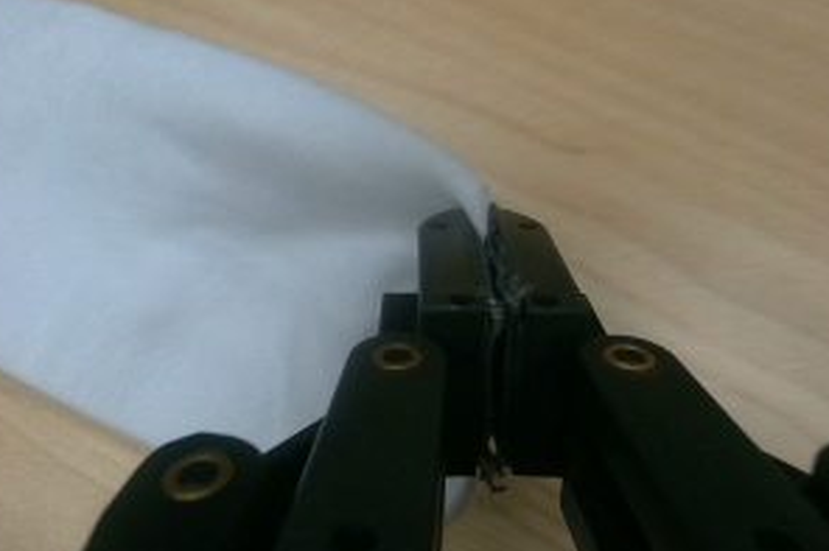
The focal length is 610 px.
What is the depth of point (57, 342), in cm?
11.8
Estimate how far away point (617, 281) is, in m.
0.140
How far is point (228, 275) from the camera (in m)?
0.125
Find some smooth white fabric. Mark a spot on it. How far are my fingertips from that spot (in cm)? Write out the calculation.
Where the fingertips would meet: pixel (464, 270), depth ≈ 11.2 cm
Smooth white fabric: pixel (121, 211), depth ≈ 13.4 cm
Ahead = object depth - fingertip depth = 13.4 - 11.2 = 2.2 cm
Right of the fingertips ≈ -7.4 cm
Down from the fingertips ≈ -1.2 cm
Distance = √(ahead² + right² + down²) = √(2.2² + (-7.4)² + (-1.2)²) = 7.8 cm
